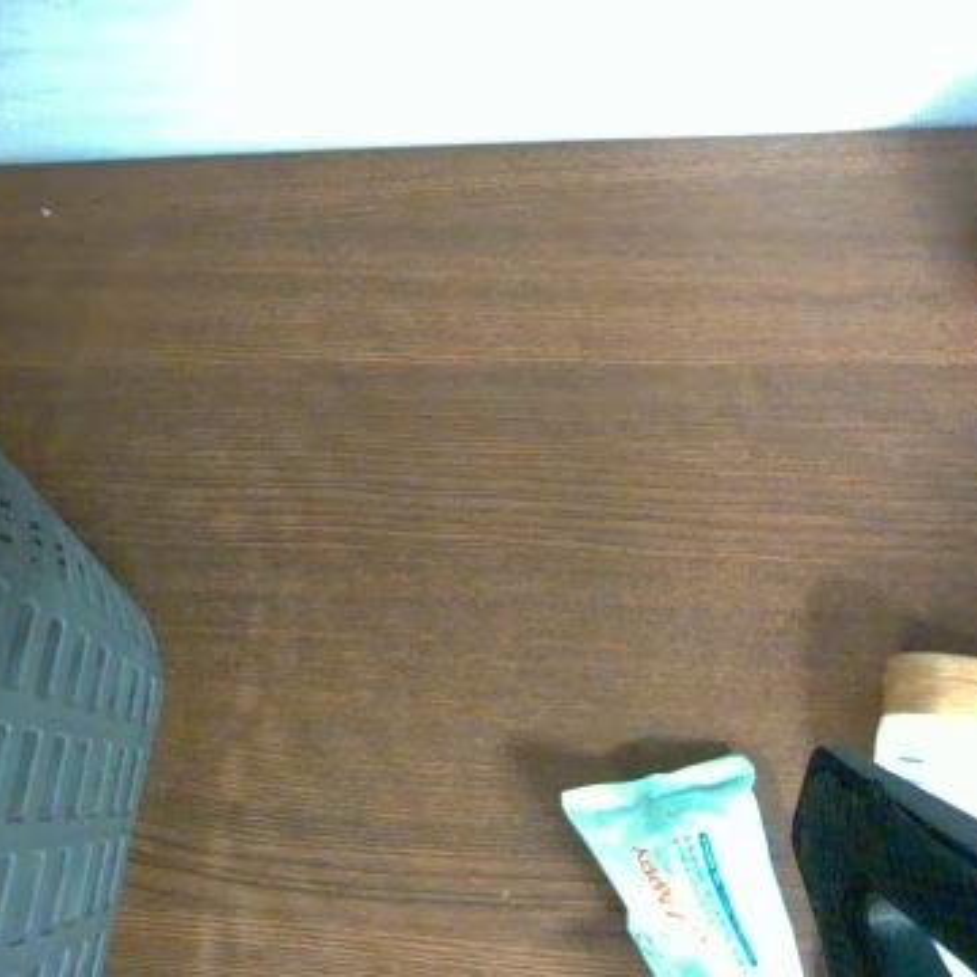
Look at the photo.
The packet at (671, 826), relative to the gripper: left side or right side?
right

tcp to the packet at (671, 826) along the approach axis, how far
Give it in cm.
~19.2 centimeters

